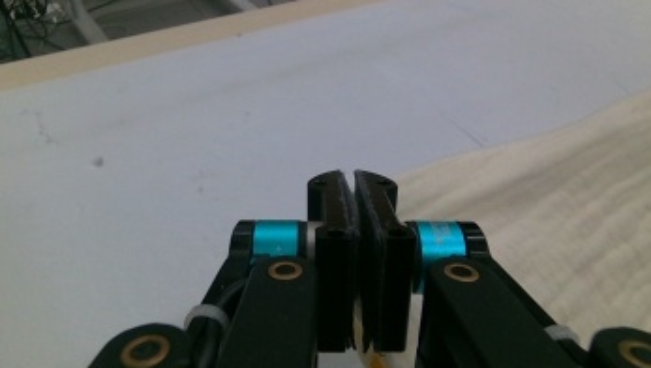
Along the viewing direction, how far away is the cloth at 586,224?

About 19.8cm.

I'm trying to figure out if the surface at 560,23 or the surface at 278,141 is closer to the camera. Which?

The surface at 278,141.

From where this photo was taken, how far away is the surface at 30,138?

About 21.5cm.

